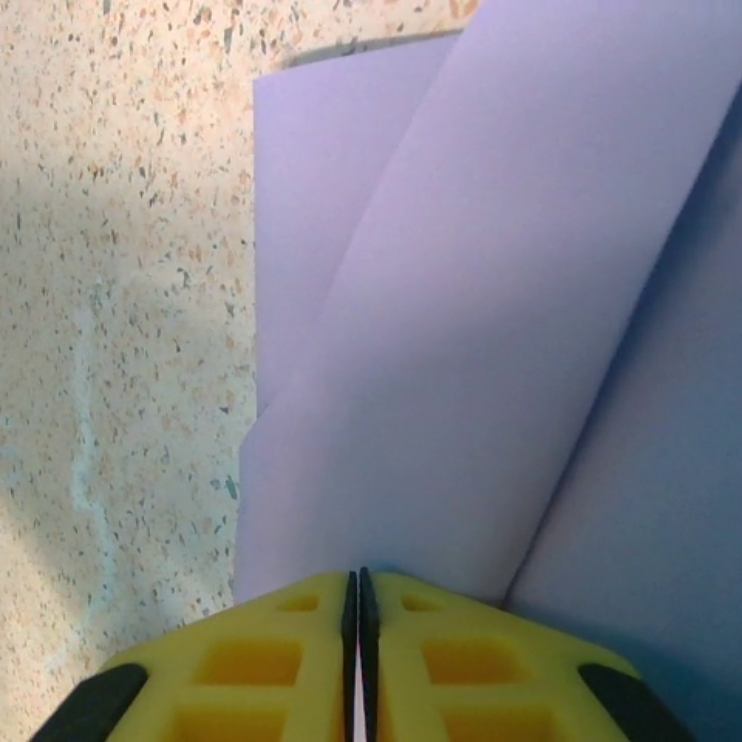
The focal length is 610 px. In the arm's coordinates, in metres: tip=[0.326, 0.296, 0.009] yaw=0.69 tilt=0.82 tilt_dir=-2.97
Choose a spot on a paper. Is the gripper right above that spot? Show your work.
Paper: pixel (408, 447)
Where the gripper would land: (383, 591)
Offset right in the picture ~ 0.009 m
Offset up in the picture ~ 0.025 m
Picture right, in the arm's axes = (cos(yaw), sin(yaw)) = (cos(0.69), sin(0.69)) = (0.771, 0.637)
Picture up, in the arm's axes = (-sin(yaw), cos(yaw)) = (-0.637, 0.771)
Move = offset right * picture right + offset up * picture up = 0.009 * (0.771, 0.637) + 0.025 * (-0.637, 0.771) = (-0.009, 0.025) m
New position = tip + move = (0.326, 0.296) + (-0.009, 0.025) = (0.317, 0.321) m
Length of the move = sqrt((-0.009)**2 + 0.025**2) = 0.027 m
Lined up (within 0.02 m)? 0.027 >= 0.02, so no
